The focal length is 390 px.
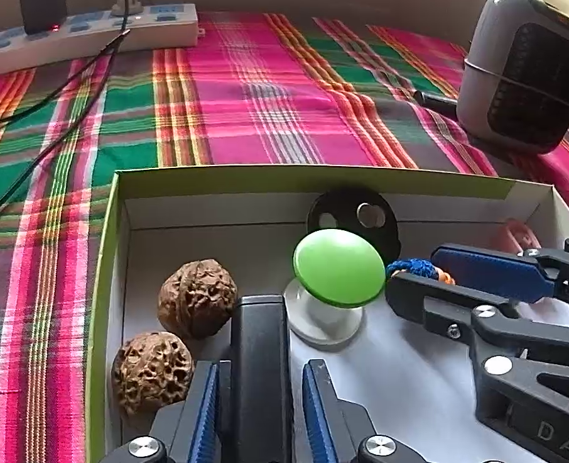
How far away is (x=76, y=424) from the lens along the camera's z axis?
0.11 metres

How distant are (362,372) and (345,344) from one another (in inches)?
0.51

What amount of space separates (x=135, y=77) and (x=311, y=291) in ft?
0.77

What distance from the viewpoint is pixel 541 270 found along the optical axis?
12.9 cm

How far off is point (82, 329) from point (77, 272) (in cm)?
2.8

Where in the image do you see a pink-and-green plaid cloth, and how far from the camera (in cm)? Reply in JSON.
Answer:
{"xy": [247, 97], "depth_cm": 26.1}

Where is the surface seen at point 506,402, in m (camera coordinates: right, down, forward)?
(0.057, 0.041, 0.079)

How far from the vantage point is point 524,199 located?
20.1cm

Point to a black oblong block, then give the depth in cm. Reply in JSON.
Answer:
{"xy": [262, 381], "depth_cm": 10.3}

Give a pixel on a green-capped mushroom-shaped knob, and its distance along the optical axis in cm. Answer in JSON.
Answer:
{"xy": [337, 267], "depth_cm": 13.1}

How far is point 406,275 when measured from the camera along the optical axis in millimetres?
147

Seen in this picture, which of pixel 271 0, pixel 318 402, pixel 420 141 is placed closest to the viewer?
pixel 318 402

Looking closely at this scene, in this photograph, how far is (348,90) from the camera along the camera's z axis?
0.30 m

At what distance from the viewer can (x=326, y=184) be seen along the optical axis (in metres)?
0.17

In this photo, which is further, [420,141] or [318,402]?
[420,141]

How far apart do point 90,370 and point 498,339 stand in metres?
0.12

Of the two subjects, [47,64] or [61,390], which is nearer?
[61,390]

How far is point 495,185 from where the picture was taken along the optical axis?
7.39 inches

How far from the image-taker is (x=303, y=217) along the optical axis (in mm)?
180

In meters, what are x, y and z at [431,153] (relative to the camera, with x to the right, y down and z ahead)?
(0.104, -0.057, 0.258)
